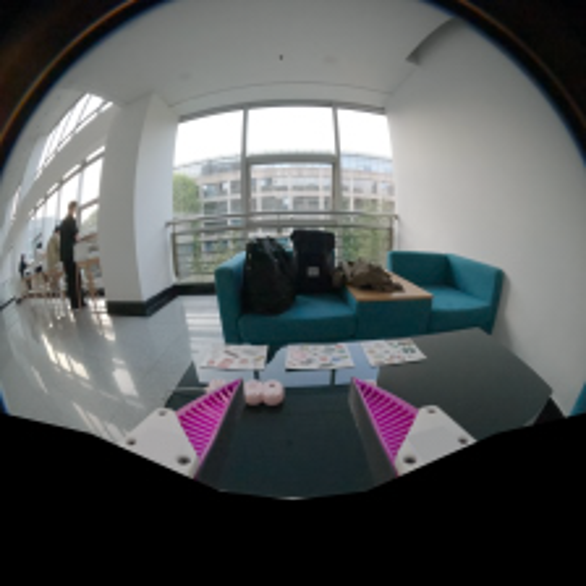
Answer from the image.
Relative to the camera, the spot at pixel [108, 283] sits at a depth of 7.3 ft.
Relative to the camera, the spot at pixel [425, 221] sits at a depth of 6.8 ft.
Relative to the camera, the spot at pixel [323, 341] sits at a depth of 3.7 ft.
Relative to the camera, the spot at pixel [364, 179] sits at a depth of 9.1 ft.
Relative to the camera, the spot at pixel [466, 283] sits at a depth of 4.6 ft.
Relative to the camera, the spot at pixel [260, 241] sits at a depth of 3.5 ft.
